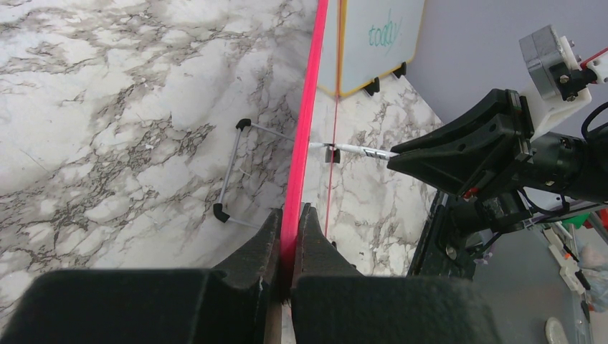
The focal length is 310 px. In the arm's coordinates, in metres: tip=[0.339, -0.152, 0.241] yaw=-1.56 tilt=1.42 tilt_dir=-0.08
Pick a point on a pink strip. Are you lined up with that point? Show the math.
Pink strip: pixel (300, 145)
Where the gripper would land if lowered straight down: (183, 288)
Error right in the image: about -0.014 m (measured parallel to the ground, though from here the point appears right of the landing spot)
Error up in the image: about 0.017 m
Image right, in the arm's axes = (cos(yaw), sin(yaw)) = (cos(-1.56), sin(-1.56)) = (0.011, -1.000)
Image up, in the arm's axes = (-sin(yaw), cos(yaw)) = (1.000, 0.011)
Move = error right * image right + error up * image up = -0.014 * (0.011, -1.000) + 0.017 * (1.000, 0.011) = (0.017, 0.014) m
Goal = tip + move = (0.339, -0.152) + (0.017, 0.014) = (0.356, -0.138) m
Distance to move = sqrt(0.017^2 + 0.014^2) = 0.022 m
Lined up (within 0.02 m)? 0.022 >= 0.02, so no
